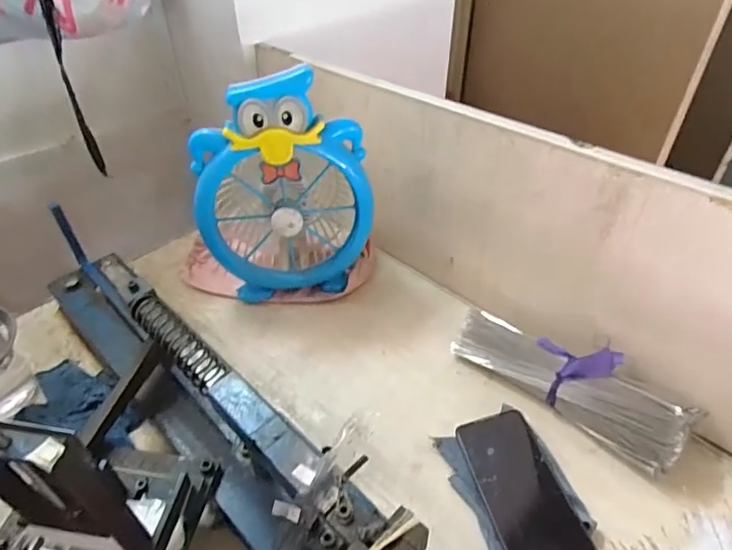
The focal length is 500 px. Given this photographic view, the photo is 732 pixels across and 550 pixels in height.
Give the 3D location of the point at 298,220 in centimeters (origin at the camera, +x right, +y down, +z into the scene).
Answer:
(-8.6, -6.9, 64.0)

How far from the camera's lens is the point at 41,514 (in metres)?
0.326

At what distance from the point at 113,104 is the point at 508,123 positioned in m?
0.809

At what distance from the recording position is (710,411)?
1.717 feet

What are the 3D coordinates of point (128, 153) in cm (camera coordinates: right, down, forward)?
(-49.8, -25.5, 104.8)

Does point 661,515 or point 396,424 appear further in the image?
point 396,424

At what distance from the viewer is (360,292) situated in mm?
739

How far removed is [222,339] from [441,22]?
81.5 centimetres

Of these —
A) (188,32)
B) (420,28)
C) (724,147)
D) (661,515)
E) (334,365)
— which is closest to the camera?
(661,515)

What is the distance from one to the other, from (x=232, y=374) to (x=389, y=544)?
193 millimetres

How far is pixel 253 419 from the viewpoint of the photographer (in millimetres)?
396

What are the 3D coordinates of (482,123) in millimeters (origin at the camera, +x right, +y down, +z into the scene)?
(131, -170, 563)

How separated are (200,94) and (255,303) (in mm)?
547

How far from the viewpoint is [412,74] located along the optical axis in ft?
3.625

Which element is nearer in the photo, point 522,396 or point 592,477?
point 592,477

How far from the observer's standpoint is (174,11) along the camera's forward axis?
93.1cm

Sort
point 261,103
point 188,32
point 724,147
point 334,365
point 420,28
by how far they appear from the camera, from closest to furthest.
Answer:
point 261,103 → point 334,365 → point 188,32 → point 420,28 → point 724,147

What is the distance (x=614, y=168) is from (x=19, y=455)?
0.518 m

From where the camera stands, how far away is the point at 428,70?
111.2 cm

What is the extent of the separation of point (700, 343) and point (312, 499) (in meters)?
0.415

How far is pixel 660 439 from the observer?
1.652 feet

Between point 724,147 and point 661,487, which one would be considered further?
point 724,147

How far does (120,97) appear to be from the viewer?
100.4 centimetres
